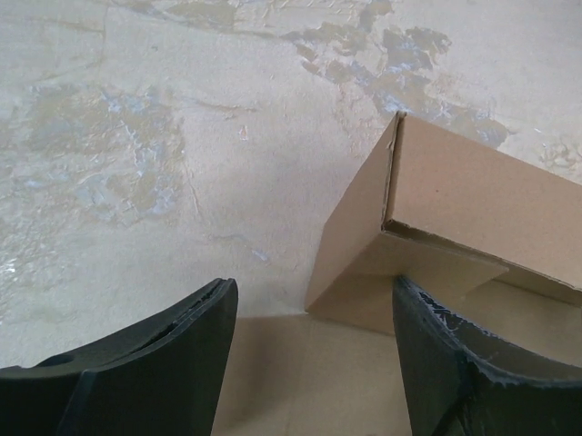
> Which is further into the scene, the surface at column 460, row 145 or the surface at column 12, row 317?
A: the surface at column 460, row 145 B: the surface at column 12, row 317
B
> Which is further into the scene, the surface at column 555, row 153 or the surface at column 443, row 361?
A: the surface at column 443, row 361 B: the surface at column 555, row 153
B
> Which is further into the scene, the surface at column 413, row 98 or the surface at column 268, row 336?
A: the surface at column 413, row 98 B: the surface at column 268, row 336
A
> What's the range from the camera to the surface at column 231, row 140?
A: 8.9 in B: 64.9 in C: 17.3 in D: 33.5 in
A
> Not the pixel distance, the real one: how far is the surface at column 460, row 145 from the surface at column 555, row 153?
A: 7.5 in B: 5.1 in C: 16.5 in D: 11.1 in
A
> How far would I have to move to get from the surface at column 231, row 140 to the surface at column 443, row 361 in a straight line?
A: 7.0 in B: 14.4 in
A
